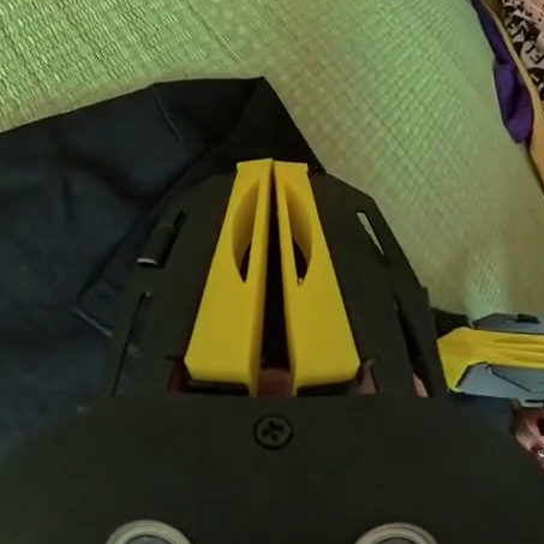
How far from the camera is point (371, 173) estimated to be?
0.27m

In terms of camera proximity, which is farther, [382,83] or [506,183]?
[506,183]

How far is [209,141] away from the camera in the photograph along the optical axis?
20.1 centimetres

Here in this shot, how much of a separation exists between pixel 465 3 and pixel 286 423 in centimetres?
70.2

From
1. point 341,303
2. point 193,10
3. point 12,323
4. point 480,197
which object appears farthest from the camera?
point 480,197

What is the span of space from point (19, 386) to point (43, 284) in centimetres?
6.1

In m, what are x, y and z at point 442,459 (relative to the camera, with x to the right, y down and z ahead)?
(0.029, 0.034, 0.052)

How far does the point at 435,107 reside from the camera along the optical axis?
12.69 inches

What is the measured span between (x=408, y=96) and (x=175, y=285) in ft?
1.09

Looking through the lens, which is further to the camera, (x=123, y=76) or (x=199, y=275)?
(x=123, y=76)

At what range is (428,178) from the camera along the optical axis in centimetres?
30.5

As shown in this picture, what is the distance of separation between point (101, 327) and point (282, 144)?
168 mm

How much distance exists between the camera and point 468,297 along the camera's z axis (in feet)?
1.05

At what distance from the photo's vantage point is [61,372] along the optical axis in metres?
0.17

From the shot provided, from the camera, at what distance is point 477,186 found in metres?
0.34

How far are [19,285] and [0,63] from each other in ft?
0.48

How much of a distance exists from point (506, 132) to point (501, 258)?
20.3 centimetres

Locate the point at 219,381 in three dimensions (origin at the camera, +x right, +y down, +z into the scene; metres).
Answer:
(-0.011, 0.023, 0.069)

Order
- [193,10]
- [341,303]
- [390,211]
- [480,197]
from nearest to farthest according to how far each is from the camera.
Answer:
1. [341,303]
2. [193,10]
3. [390,211]
4. [480,197]

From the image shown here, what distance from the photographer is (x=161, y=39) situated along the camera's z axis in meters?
0.20

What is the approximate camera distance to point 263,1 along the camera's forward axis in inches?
9.23

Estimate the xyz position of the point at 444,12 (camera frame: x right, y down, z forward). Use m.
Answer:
(0.273, -0.375, 0.366)
